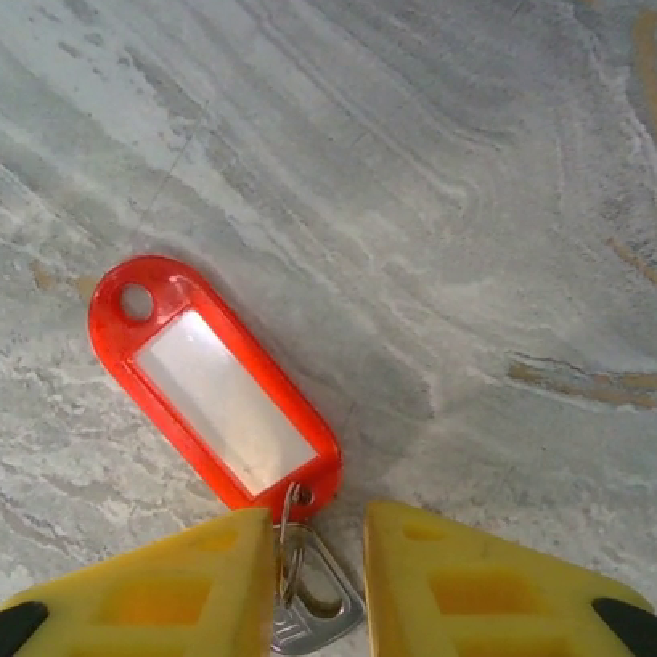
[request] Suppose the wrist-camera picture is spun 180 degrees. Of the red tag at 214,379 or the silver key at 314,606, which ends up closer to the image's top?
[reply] the silver key
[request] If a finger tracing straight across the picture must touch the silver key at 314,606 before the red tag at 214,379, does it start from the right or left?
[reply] right
